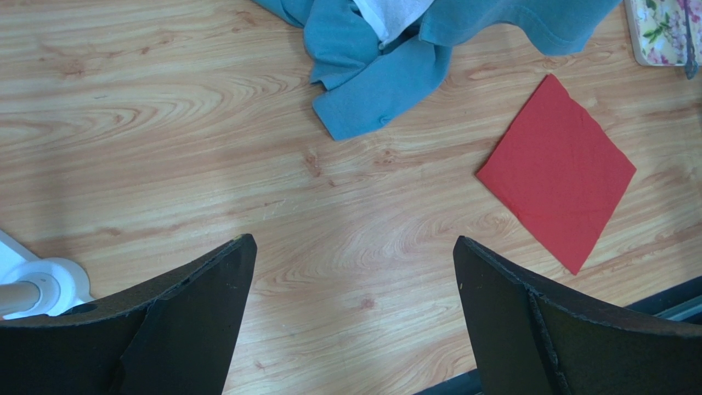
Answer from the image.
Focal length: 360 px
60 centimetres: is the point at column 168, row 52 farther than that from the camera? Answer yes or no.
no

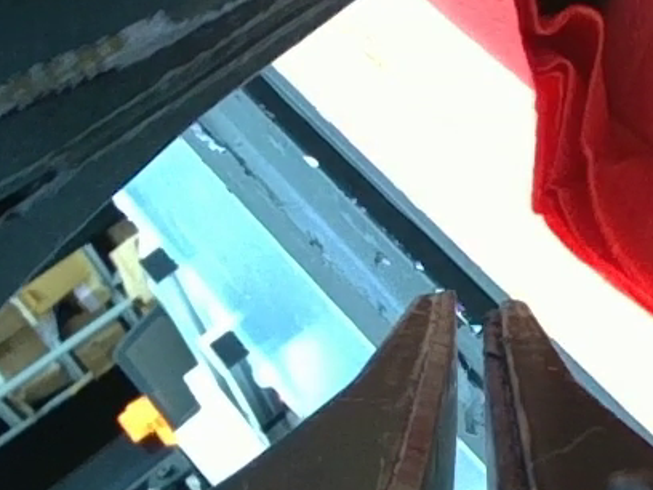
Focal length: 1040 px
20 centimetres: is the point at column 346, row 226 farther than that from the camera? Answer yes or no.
yes

